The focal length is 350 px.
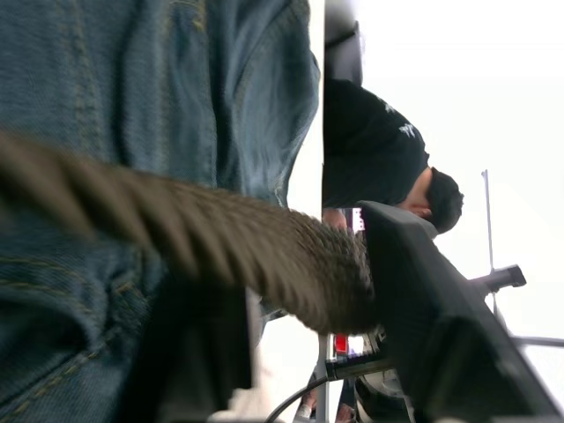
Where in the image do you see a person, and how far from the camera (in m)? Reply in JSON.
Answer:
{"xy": [379, 150], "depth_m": 0.930}

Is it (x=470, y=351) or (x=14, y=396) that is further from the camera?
(x=14, y=396)

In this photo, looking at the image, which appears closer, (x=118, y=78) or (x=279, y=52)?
(x=118, y=78)

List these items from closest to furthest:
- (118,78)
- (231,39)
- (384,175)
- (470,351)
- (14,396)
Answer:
(470,351)
(14,396)
(118,78)
(231,39)
(384,175)

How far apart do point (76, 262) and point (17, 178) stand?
0.05 m

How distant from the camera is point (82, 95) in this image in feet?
0.39

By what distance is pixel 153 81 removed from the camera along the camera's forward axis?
5.86 inches

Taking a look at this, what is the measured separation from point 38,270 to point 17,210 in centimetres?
2.1

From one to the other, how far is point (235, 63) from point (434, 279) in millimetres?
190

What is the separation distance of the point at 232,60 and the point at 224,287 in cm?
17.8

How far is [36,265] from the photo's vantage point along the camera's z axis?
0.10 m

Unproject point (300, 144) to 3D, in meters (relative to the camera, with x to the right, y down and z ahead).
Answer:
(0.020, -0.072, 0.378)

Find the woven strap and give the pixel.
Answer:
(221, 239)

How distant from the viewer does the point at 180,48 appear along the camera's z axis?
0.536 feet

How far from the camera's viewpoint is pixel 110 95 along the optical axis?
130 millimetres

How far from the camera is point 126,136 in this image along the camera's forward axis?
138mm

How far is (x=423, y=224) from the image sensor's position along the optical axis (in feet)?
0.25

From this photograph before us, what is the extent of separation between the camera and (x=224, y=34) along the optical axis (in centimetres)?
19.9

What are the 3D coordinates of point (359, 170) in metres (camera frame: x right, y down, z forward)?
(0.208, -0.107, 0.921)
